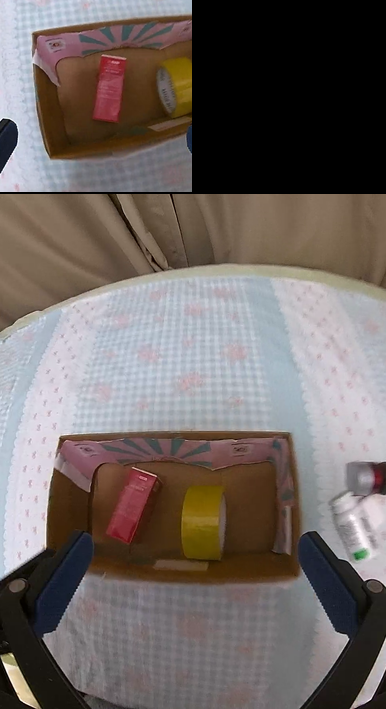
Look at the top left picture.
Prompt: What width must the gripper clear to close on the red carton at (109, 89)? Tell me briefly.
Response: Something like 0.045 metres.

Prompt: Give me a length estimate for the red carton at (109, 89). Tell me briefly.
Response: Maybe 0.109 metres.

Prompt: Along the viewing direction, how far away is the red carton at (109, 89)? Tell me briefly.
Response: Looks like 0.335 metres.

